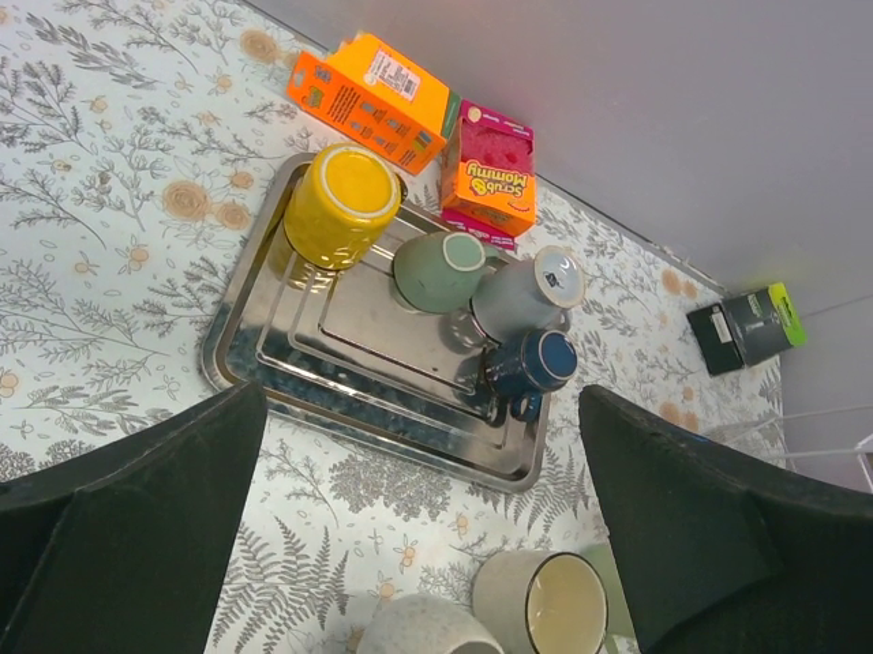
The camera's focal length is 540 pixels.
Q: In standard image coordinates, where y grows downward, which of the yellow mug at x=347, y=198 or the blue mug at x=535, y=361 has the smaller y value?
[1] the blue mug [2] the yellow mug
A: 2
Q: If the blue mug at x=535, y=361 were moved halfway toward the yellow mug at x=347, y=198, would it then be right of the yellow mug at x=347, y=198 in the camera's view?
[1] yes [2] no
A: 1
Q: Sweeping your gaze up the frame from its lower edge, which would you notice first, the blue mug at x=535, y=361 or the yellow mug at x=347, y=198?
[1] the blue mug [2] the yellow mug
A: 1
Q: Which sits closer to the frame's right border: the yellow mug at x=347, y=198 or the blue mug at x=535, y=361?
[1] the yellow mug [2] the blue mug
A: 2
